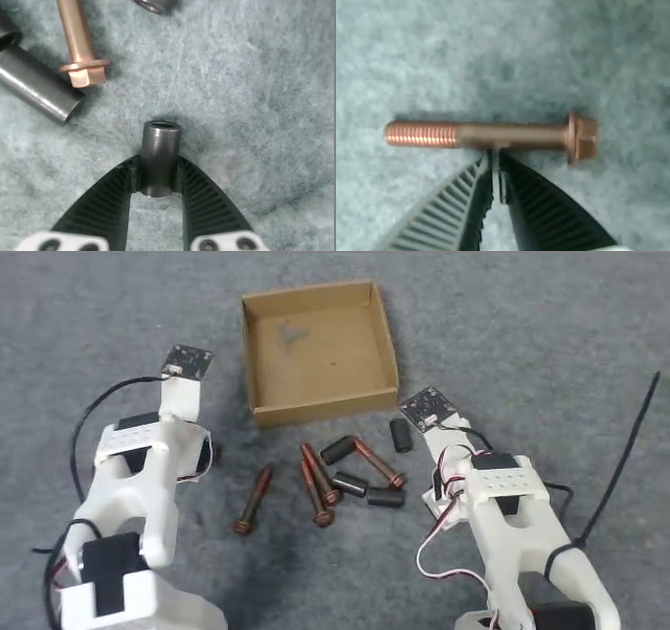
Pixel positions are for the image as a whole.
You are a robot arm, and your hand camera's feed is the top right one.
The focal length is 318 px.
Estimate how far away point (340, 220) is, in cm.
14.3
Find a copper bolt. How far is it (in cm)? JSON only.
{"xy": [493, 134], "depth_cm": 12.4}
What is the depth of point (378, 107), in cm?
13.1
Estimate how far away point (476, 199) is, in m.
0.104
